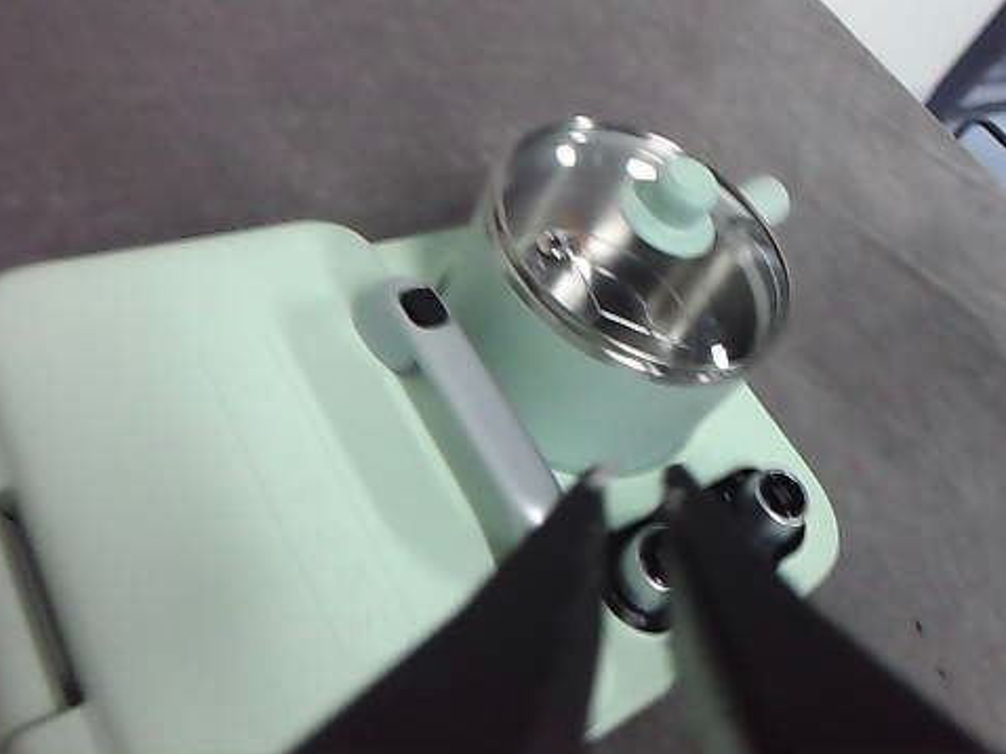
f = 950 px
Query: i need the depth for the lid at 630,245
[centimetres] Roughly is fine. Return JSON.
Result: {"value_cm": 44}
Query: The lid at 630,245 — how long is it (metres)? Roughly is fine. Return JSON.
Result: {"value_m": 0.16}
